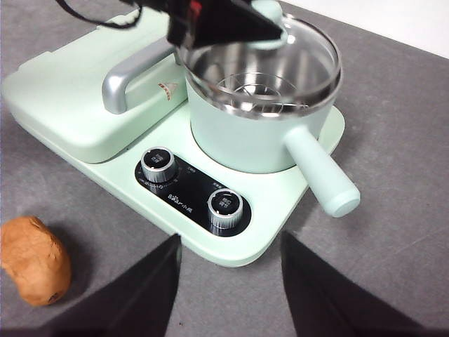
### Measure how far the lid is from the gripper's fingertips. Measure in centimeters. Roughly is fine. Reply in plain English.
Estimated at 28 centimeters.

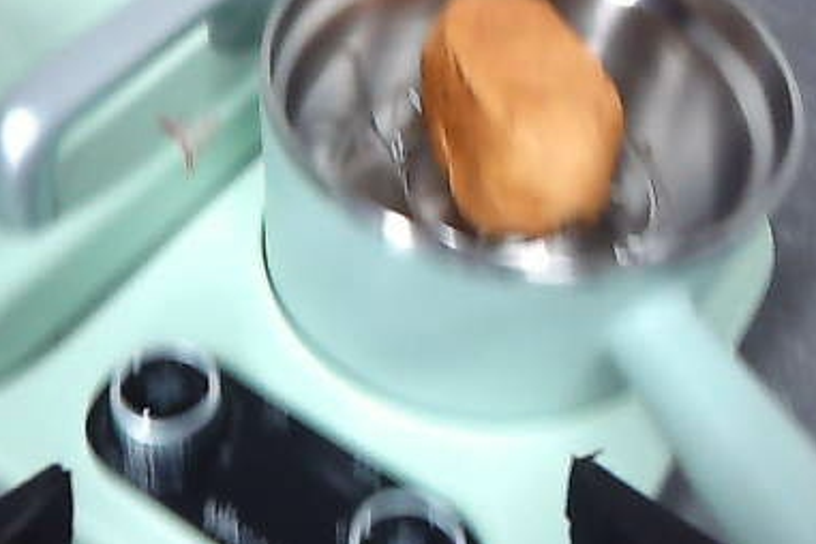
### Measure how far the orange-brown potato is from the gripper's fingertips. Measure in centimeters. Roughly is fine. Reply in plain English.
Estimated at 19 centimeters.

